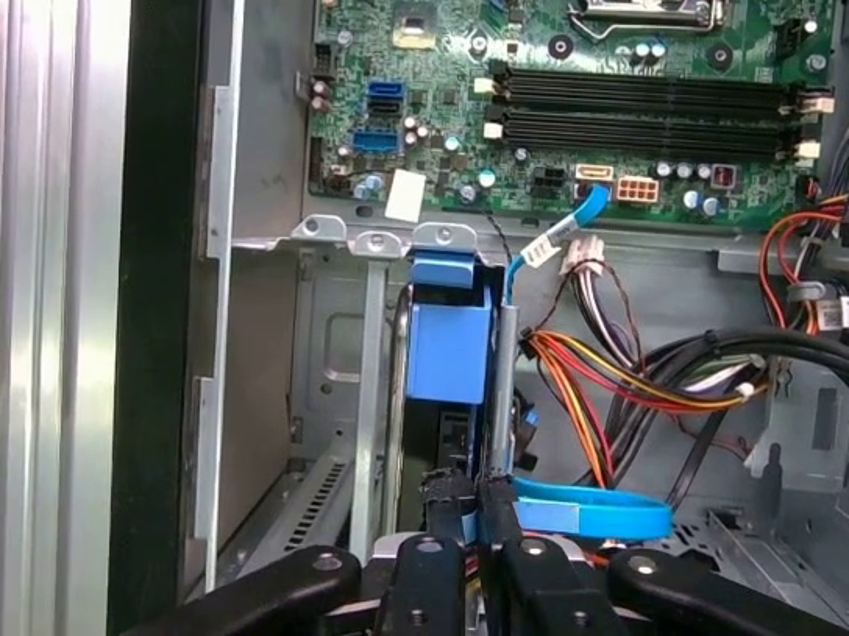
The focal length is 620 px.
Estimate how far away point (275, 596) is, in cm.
9.6
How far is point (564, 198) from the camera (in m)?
0.30
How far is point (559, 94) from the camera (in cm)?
29.5
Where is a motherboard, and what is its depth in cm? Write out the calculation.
Location: (528, 47)
Edge pixels: (315, 35), (830, 60)
Span in the image = √((830 - 315)² + (60 - 35)²) = 516 px
Physical span ≈ 24.6 cm
Distance from the camera = focal length × physical span / span in the image = 620 × 24.6 / 516 = 29.6 cm
